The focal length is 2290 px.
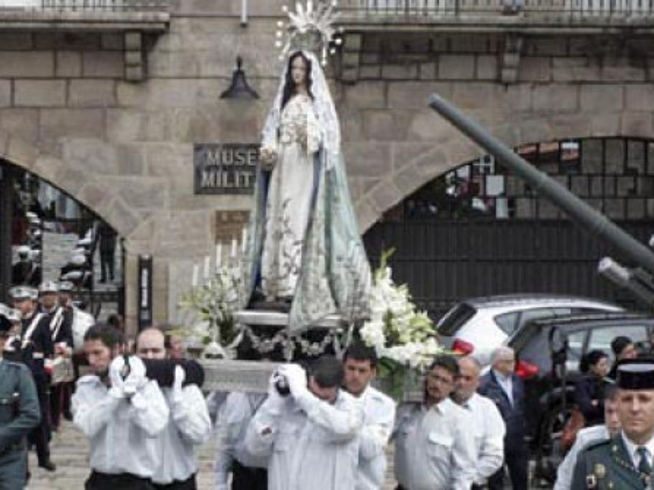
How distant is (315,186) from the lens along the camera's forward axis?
14344mm

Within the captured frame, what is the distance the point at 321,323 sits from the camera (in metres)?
14.1

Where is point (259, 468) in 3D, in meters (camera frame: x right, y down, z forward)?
(-0.39, 1.31, 13.42)

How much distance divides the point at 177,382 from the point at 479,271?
1413cm

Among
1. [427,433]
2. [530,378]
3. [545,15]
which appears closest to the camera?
[427,433]

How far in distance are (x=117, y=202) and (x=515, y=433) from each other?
10666mm

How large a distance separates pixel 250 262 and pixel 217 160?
11.3 metres

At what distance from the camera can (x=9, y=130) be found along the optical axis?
2583 cm

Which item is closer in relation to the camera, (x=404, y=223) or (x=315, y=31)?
(x=315, y=31)

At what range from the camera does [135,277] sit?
25795 millimetres

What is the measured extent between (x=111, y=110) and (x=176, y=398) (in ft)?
43.5

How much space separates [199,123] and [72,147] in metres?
1.47

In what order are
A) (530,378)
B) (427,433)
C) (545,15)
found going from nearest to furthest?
(427,433)
(530,378)
(545,15)

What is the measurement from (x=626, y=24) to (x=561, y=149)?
6.73 feet

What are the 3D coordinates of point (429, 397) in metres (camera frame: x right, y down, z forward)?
(0.59, 0.88, 13.20)

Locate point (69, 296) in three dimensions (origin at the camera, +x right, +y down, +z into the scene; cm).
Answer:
(-280, 56, 2480)

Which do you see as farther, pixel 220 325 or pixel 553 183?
pixel 553 183

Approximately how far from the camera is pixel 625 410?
30.9 feet

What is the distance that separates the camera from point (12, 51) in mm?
25710

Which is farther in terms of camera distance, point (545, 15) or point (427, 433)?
point (545, 15)

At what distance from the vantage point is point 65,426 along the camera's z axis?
23725 mm

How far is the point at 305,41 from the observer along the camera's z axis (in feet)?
47.7

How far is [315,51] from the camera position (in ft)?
48.1
